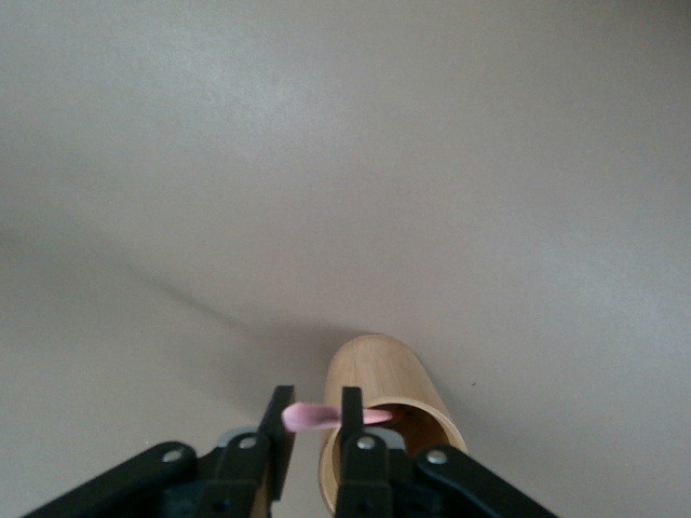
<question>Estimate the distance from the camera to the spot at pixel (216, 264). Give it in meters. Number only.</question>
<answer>0.330</answer>
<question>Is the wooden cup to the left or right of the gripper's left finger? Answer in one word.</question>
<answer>Right</answer>
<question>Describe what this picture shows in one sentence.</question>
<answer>A black robot gripper holds a slim pink object in front of a wooden cup on a plain, pale surface.</answer>
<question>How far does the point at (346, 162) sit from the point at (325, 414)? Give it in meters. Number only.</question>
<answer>0.198</answer>
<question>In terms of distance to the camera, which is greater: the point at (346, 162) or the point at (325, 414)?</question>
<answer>point at (346, 162)</answer>
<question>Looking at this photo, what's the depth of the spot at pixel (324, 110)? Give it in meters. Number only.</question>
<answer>0.319</answer>
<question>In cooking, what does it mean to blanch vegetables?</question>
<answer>It means boiling them briefly and then cooling them quickly, usually in ice water.</answer>
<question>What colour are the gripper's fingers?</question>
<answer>The gripper's fingers are black.</answer>
